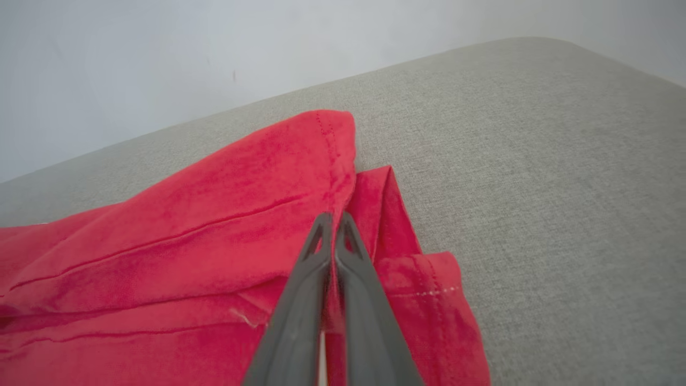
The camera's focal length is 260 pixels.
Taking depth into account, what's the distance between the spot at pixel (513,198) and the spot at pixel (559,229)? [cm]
2.6 cm

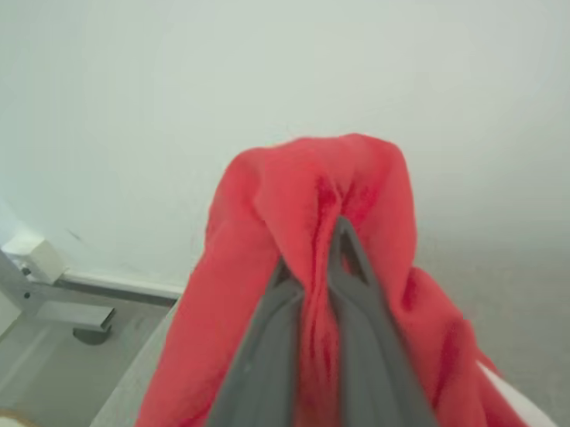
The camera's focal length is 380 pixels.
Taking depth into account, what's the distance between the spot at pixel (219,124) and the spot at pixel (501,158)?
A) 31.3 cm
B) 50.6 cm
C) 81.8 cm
A

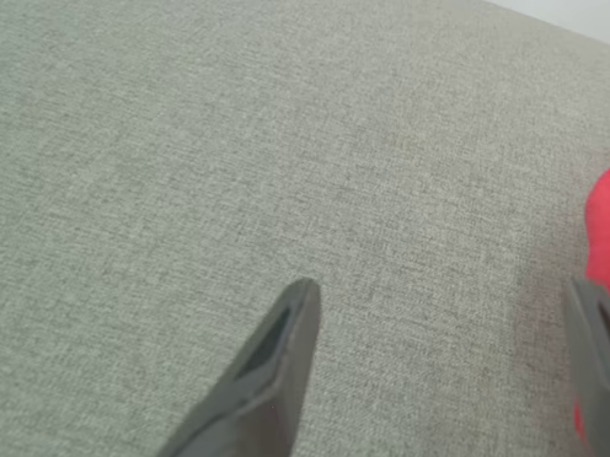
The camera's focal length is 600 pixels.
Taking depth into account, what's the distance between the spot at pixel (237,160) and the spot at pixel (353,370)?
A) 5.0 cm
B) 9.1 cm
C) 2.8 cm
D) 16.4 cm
B

